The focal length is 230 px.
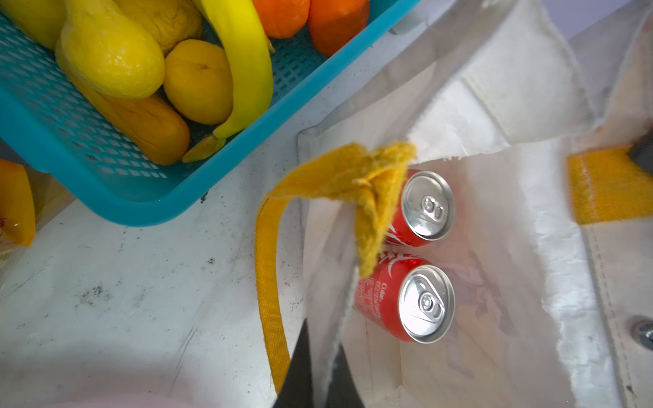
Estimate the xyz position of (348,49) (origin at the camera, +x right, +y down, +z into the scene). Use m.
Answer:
(0.023, -0.118, 0.191)

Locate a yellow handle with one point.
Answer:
(272, 269)

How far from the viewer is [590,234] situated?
13.2 cm

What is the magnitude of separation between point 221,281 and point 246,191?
91 millimetres

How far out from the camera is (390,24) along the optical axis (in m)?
0.209

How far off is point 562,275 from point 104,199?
27.6 centimetres

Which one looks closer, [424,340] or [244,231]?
[424,340]

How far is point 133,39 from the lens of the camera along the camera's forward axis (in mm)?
157

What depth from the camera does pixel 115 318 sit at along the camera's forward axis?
0.209m

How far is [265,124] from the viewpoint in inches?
6.53

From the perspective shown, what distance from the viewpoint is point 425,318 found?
0.580 feet

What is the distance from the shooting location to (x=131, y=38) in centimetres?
15.6

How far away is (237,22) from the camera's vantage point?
0.162 meters

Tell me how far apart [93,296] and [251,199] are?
0.523 ft

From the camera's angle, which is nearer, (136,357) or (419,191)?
(419,191)

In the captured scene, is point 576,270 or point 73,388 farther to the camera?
point 73,388

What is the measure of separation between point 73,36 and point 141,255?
166 mm

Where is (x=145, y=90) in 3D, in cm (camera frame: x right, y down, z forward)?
(-13.3, -7.9, 17.4)
